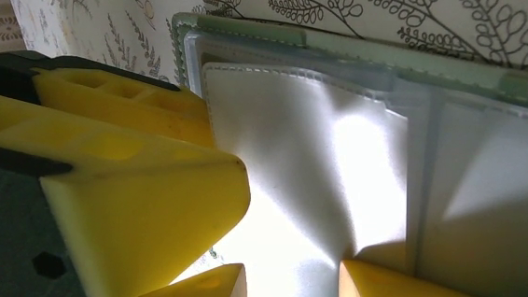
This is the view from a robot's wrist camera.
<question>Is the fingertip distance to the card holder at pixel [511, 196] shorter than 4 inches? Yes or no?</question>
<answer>yes</answer>
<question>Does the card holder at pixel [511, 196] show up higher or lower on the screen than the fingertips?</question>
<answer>higher</answer>
